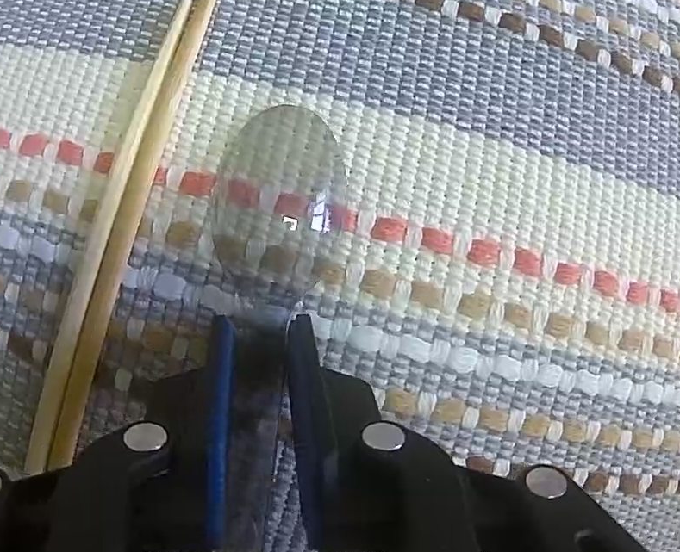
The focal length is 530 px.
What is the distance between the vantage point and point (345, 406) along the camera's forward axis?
0.312 ft

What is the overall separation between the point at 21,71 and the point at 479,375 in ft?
0.517

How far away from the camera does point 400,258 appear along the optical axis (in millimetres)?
134

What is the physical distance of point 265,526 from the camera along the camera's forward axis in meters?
0.127

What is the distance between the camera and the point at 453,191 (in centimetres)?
13.6

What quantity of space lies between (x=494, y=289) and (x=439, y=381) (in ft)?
0.089

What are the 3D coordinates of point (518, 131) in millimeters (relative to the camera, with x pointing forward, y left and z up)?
(137, -50, 38)

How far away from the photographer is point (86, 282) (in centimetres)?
12.8

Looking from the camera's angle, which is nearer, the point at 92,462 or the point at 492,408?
the point at 92,462

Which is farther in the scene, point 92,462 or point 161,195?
point 161,195

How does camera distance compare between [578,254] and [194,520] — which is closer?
[194,520]

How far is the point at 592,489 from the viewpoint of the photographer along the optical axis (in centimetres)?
13.4

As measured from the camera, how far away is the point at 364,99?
5.33 inches

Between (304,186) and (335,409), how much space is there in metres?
0.060

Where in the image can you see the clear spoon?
[278,201]

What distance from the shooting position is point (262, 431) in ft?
0.416

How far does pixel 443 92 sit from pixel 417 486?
4.05 inches

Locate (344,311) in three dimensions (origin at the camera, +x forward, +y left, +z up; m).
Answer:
(0.132, -0.001, -0.009)
